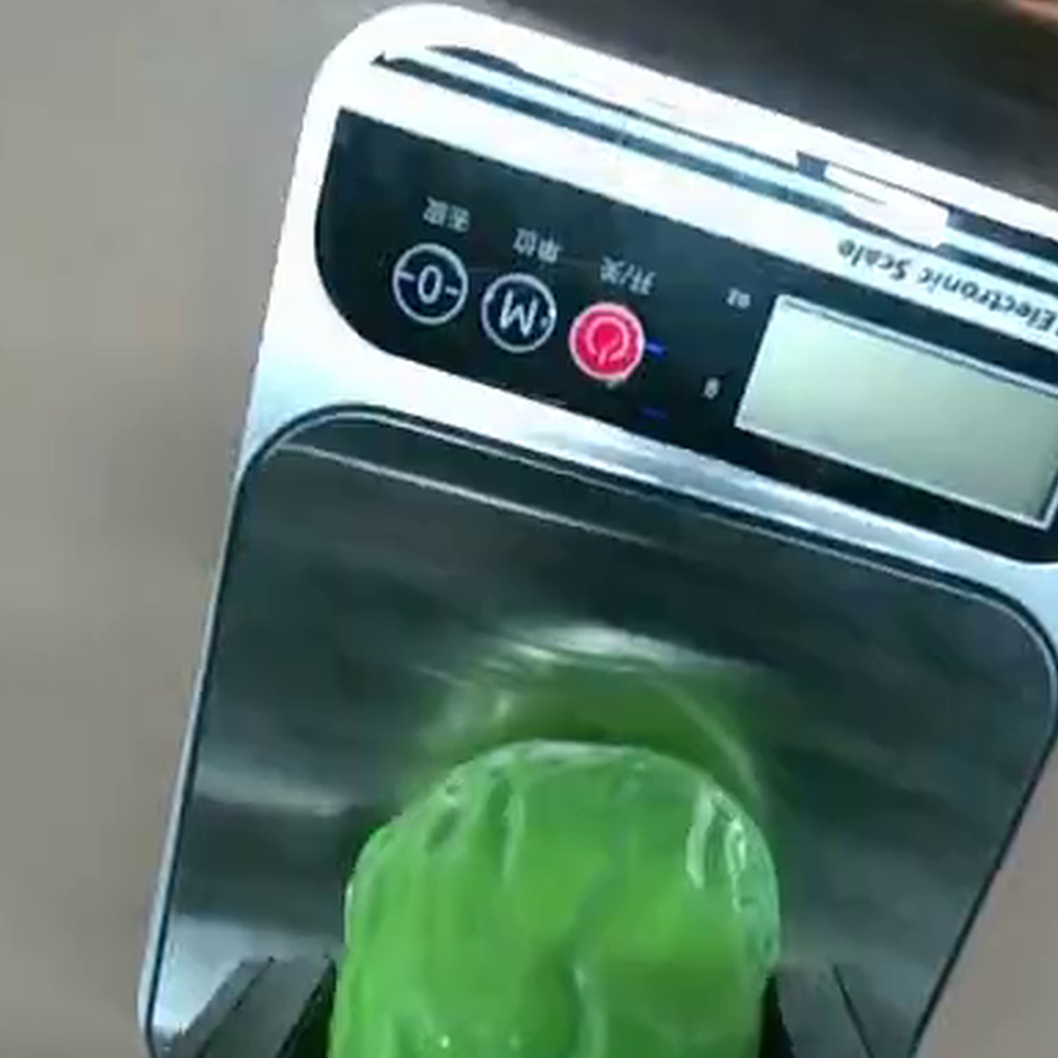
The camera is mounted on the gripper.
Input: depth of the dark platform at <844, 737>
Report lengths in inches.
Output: 7.2 in
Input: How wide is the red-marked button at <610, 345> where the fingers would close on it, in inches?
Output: 0.5 in
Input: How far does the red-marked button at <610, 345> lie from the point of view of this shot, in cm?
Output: 16.8 cm
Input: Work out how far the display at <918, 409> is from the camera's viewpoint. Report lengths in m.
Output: 0.170 m
